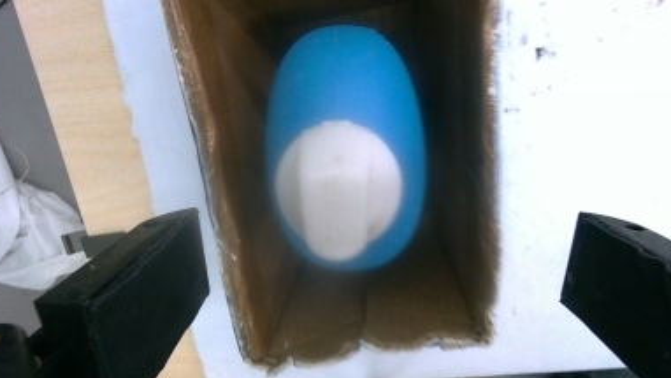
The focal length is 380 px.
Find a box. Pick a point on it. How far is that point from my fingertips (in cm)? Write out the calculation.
Where the fingertips would meet: pixel (379, 236), depth ≈ 11.4 cm
Box: pixel (311, 312), depth ≈ 17.3 cm
Ahead = object depth − fingertip depth = 17.3 − 11.4 = 5.9 cm
Right of the fingertips ≈ -2.5 cm
Down from the fingertips ≈ 3.8 cm
Distance = √(ahead² + right² + down²) = √(5.9² + (-2.5)² + 3.8²) = 7.4 cm
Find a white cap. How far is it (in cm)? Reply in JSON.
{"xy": [339, 180], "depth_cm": 9.3}
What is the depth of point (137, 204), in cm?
31.9
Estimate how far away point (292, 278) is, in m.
0.196
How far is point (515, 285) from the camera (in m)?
0.304
